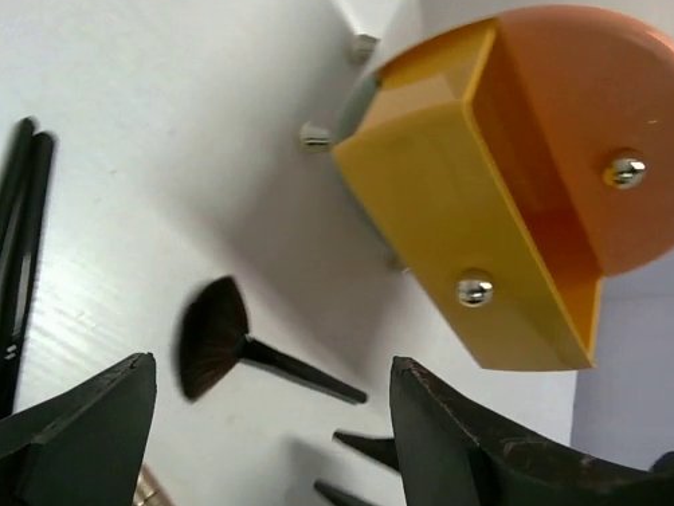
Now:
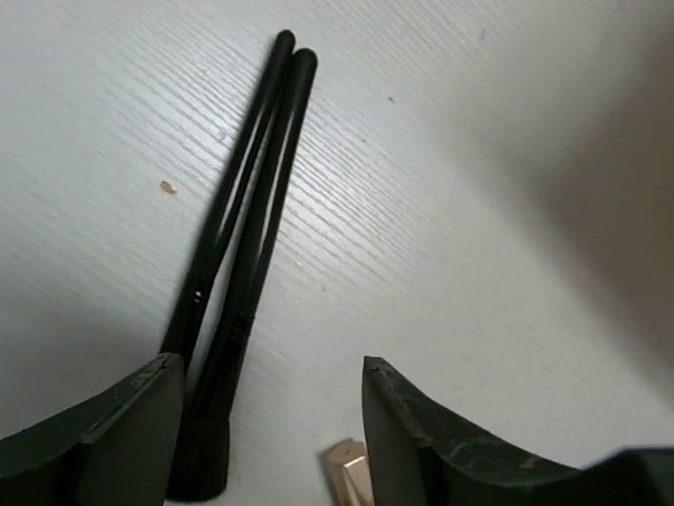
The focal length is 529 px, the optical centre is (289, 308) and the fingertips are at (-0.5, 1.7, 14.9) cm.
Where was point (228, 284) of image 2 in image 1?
[0, 312]
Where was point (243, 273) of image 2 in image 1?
[12, 302]
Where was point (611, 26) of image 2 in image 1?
[248, 134]
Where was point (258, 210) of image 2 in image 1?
[20, 252]
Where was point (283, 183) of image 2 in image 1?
[38, 231]
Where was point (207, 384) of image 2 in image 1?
out of view
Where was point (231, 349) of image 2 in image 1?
[10, 366]
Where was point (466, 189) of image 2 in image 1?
[175, 234]
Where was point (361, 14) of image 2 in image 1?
[83, 112]
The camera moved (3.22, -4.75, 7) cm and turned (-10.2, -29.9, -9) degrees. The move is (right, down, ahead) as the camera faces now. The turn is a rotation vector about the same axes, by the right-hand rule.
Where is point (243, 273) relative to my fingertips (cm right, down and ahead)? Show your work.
In image 1: (12, 302)
Lens distortion: small
Without the rotation = (12, 302) rotated by (10.2, 29.9, 9) degrees = (318, 192)
Parallax in y = 192 - 273 = -81 px
Pixels from centre = 192 - 308 = -116 px
Depth = (focal length * move down - pixels from centre * move ahead) / parallax = (529 * (-4.75) - (-116) * 7) / (-81) = (-2512.75 - (-812)) / (-81) = -1700.75 / (-81) = 21.0 cm
Right of the camera = (x - centre x) * depth / focal length = (243 - 289) * 21.0 / 529 = -1.8 cm
Down from the camera = (y - centre y) * depth / focal length = (273 - 308) * 21.0 / 529 = -1.4 cm
From the fingertips = (right, down, depth) - fingertips = (-1.8, -1.4, 21.0) - (-0.5, 1.7, 14.9) = (-1.3, -3.1, 6.1) cm
Would closing now pinch that exact spot? no
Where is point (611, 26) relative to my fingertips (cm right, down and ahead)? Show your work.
In image 1: (248, 134)
Lens distortion: too large to triangulate
Estimated depth: about 24.4 cm
Right of the camera: about 15.1 cm
Down from the camera: about -13.2 cm
From the fingertips = (right, down, depth) - fingertips = (15.1, -13.2, 24.4) - (-0.5, 1.7, 14.9) = (15.6, -14.9, 9.5) cm
Would closing now pinch that exact spot? no
